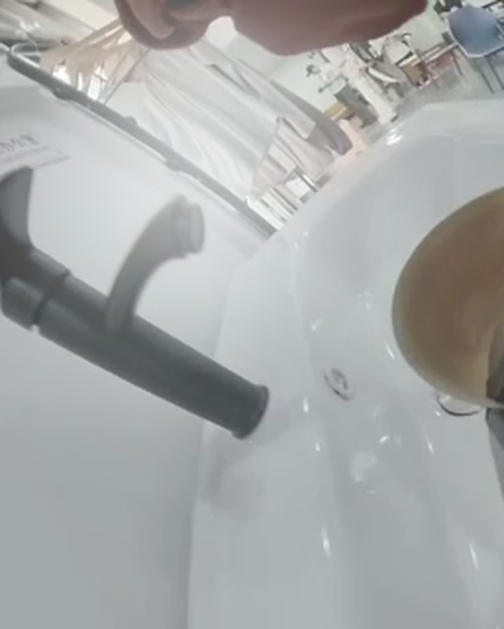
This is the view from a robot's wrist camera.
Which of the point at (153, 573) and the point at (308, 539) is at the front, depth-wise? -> point at (308, 539)
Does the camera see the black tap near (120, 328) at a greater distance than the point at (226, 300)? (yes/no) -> no
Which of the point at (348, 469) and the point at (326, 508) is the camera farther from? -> point at (348, 469)
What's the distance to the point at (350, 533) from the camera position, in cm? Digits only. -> 11
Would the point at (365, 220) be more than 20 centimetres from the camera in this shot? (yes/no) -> yes
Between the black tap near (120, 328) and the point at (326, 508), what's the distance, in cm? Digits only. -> 16
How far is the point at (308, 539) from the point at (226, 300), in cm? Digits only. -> 38
